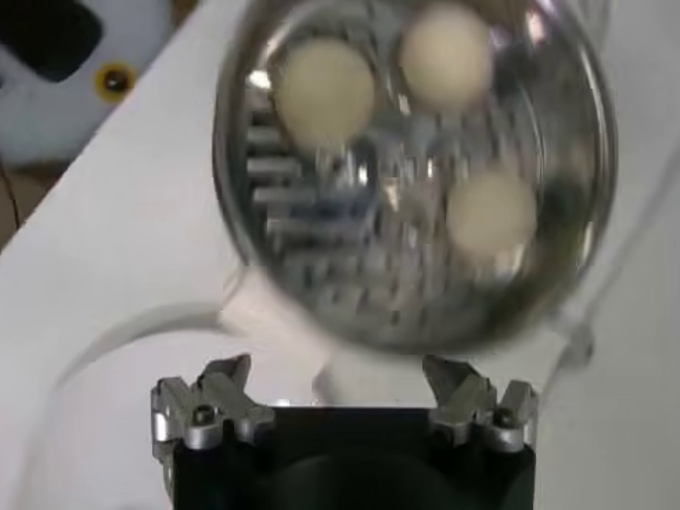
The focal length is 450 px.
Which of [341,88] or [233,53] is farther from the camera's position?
[341,88]

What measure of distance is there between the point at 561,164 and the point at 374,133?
157mm

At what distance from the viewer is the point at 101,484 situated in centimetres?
44.0

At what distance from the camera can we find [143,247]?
17.97 inches

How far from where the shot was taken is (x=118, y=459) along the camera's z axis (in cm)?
44.3

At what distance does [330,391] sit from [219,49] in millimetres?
395

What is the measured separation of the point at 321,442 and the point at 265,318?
0.507 feet

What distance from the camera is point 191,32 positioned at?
0.476m

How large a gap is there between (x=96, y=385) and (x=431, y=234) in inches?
13.56

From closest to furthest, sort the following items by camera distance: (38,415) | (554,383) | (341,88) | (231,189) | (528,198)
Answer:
(231,189) → (341,88) → (528,198) → (38,415) → (554,383)

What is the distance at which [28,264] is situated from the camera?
0.427m

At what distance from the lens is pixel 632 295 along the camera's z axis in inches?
23.92

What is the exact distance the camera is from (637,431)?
61.0 cm

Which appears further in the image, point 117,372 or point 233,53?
point 117,372

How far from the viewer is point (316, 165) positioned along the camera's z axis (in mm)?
354

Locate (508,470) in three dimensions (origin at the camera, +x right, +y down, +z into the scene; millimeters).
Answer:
(51, 65, 139)

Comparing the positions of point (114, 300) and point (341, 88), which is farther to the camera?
point (114, 300)

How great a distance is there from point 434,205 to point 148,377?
0.321m

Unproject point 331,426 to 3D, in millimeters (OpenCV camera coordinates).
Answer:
(-3, 58, 153)

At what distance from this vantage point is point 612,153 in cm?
34.4

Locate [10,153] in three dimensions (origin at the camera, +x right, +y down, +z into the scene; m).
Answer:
(-0.655, -0.202, 0.862)

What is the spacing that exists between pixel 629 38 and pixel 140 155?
2.116 feet

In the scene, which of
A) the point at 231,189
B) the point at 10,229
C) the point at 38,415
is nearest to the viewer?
the point at 231,189
